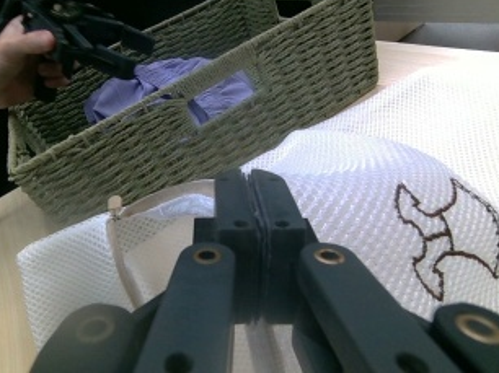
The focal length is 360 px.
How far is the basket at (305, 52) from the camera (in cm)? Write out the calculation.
Physical span ≈ 37.2 cm
Edges: (19, 184), (370, 9)
Span in the image = √((370 − 19)² + (184 − 9)²) = 392 px
Depth = focal length × physical span ÷ span in the image = 360 × 37.2 ÷ 392 = 34.2 cm
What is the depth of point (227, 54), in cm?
31.3
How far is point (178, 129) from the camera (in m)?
0.319
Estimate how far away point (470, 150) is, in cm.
28.2
